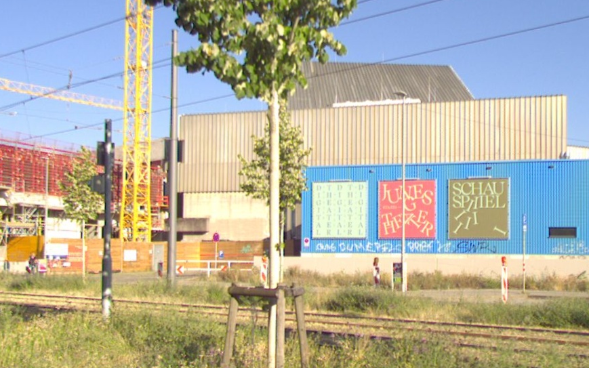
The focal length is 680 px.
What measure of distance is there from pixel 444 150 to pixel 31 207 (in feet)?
134

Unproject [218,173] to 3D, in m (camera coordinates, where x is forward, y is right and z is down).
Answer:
(77.61, -8.59, -1.11)

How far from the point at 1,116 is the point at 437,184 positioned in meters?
35.3

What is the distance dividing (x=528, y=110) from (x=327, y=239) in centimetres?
2832

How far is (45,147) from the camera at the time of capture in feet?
230

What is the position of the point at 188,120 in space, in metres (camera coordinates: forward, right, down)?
(79.39, -12.14, -7.09)

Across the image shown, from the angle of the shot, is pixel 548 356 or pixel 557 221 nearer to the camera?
pixel 548 356

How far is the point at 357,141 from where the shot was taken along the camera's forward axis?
7290cm

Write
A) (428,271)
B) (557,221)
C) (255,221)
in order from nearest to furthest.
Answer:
(428,271), (557,221), (255,221)

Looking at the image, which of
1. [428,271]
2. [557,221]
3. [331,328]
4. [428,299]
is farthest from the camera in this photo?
[557,221]

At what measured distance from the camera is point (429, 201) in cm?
5038

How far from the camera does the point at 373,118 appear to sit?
238ft

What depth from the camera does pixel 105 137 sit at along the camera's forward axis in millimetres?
11392

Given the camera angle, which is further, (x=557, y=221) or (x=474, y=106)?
(x=474, y=106)

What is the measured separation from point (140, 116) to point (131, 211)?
1008 cm

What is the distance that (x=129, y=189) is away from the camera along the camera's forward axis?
79.1 meters

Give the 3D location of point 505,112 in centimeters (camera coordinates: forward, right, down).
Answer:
(6849, 2145, -704)

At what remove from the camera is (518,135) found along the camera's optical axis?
2668 inches

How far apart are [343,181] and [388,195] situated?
12.1 feet

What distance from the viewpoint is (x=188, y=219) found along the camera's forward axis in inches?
3082

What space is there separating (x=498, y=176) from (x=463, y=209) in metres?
3.42

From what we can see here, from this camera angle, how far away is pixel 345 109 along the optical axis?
77.6 metres

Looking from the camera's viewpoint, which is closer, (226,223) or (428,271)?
(428,271)
